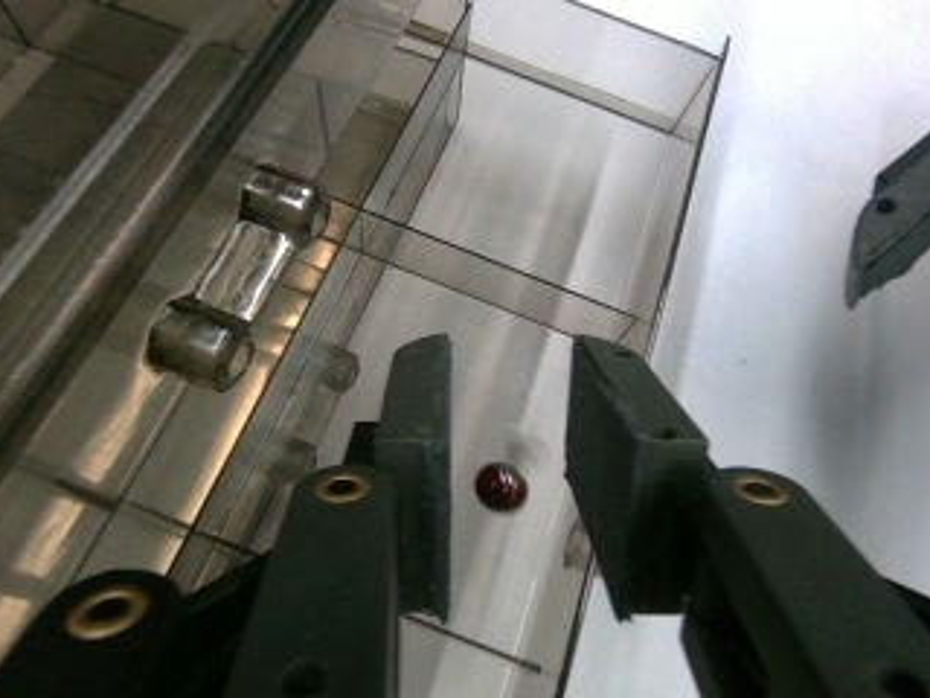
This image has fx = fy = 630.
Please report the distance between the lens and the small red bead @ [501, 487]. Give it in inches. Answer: About 5.8in from the camera.
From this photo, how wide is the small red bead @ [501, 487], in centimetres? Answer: Approximately 1.2cm.
